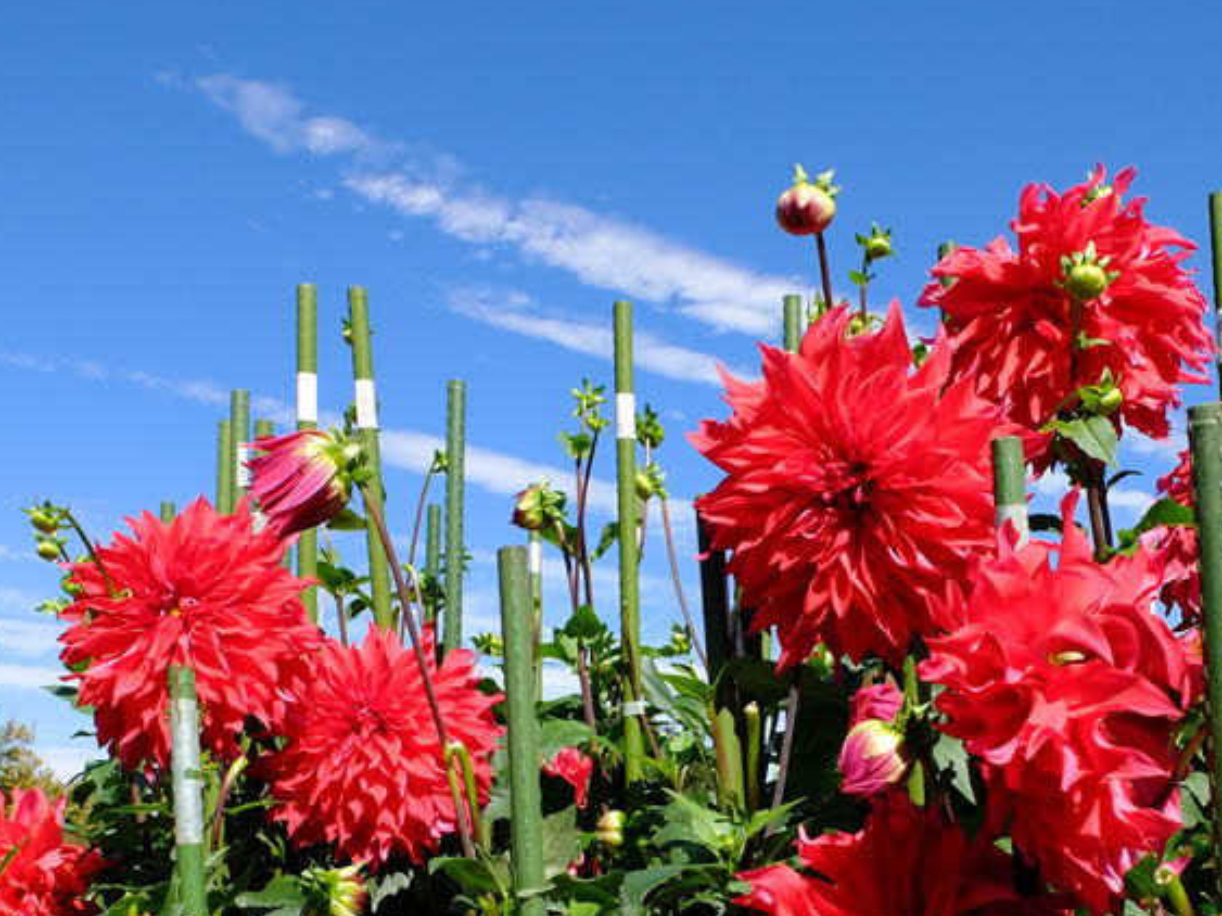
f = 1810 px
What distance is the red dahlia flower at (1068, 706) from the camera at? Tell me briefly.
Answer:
83.7 centimeters or so.
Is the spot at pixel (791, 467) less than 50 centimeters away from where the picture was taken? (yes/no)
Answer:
no
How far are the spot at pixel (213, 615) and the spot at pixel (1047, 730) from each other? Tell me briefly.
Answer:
81.9 centimeters or so.
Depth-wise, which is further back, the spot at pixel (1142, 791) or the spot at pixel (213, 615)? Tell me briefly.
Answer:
The spot at pixel (213, 615) is further away.
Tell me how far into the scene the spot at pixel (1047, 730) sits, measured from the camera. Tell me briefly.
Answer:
Maybe 82.3 centimeters.
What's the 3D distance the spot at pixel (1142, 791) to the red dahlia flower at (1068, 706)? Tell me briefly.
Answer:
Straight line: 5.6 centimeters.
